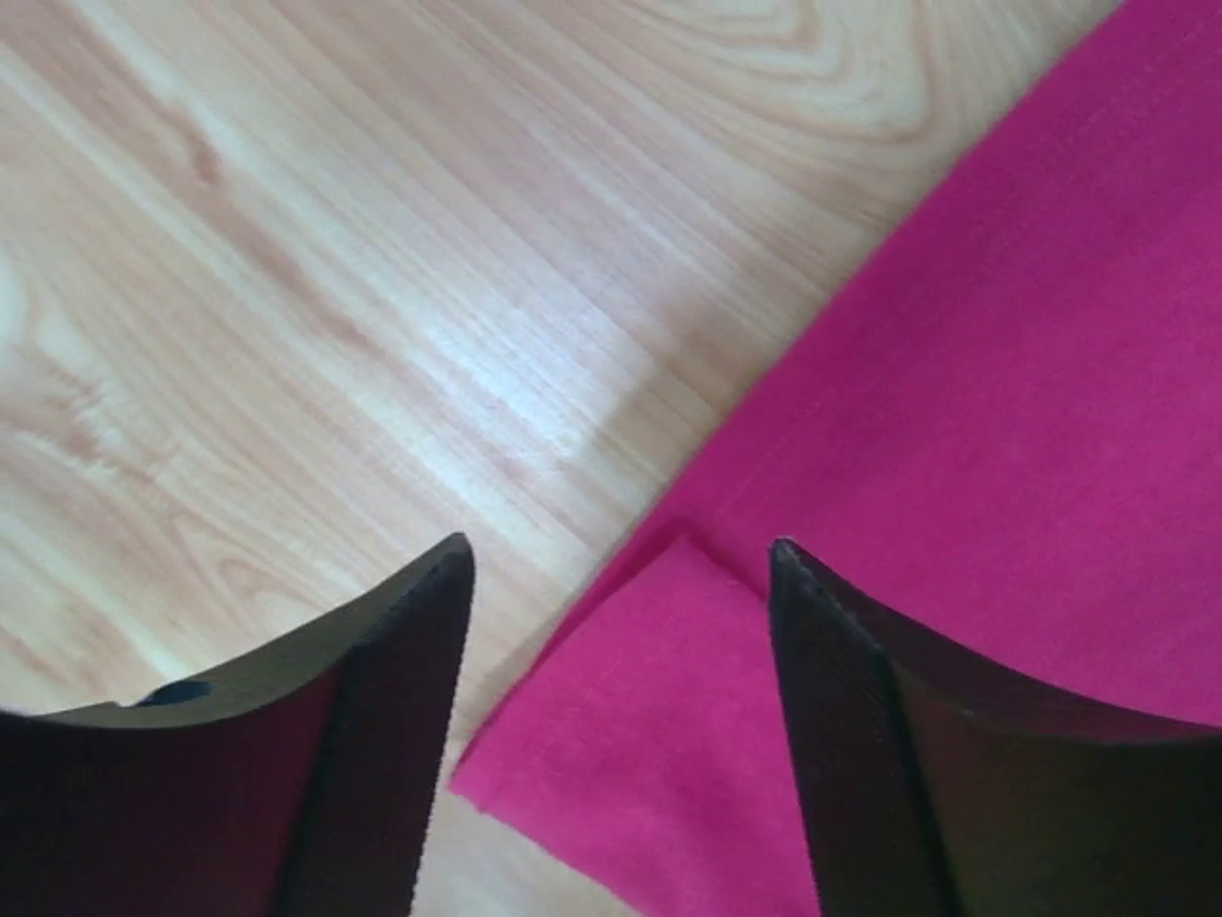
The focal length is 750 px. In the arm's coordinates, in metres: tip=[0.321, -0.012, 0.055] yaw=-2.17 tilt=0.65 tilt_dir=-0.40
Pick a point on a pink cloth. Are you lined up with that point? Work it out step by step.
Pink cloth: at (986, 438)
Going straight down, the gripper lands at: (646, 502)
Error right in the image ≈ 0.081 m
Error up in the image ≈ 0.020 m
Image right, in the arm's axes = (cos(yaw), sin(yaw)) = (cos(-2.17), sin(-2.17)) = (-0.564, -0.826)
Image up, in the arm's axes = (-sin(yaw), cos(yaw)) = (0.826, -0.564)
Move = error right · image right + error up · image up = 0.081 · (-0.564, -0.826) + 0.020 · (0.826, -0.564) = (-0.029, -0.078) m
Target = tip + move = (0.321, -0.012) + (-0.029, -0.078) = (0.292, -0.090) m
Distance to move = √((-0.029)² + (-0.078)²) = 0.083 m
Lined up (within 0.02 m)? 0.083 ≥ 0.02, so no
